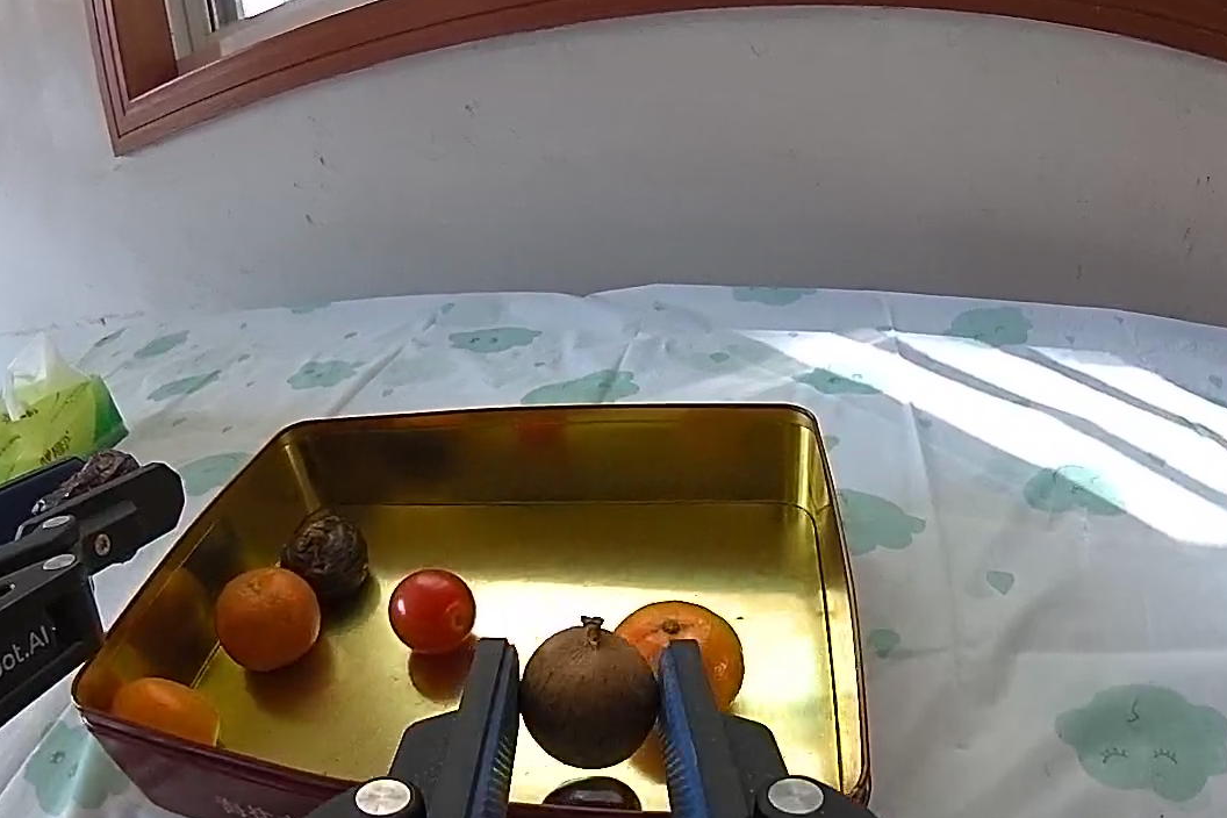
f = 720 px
Before I do anything, I need to know how wide the brown fruit at (588,687) is. In mm, please. Return JSON.
=> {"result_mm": 24}
The red tomato at (432,603) to the brown fruit at (588,687), how far (mm)? Return JSON.
=> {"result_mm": 137}
I'd like the distance from the camera to the brown fruit at (588,687). In mm, please. Return JSON.
=> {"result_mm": 113}
Tell me how wide the red tomato is. In mm, please. Return JSON.
=> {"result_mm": 30}
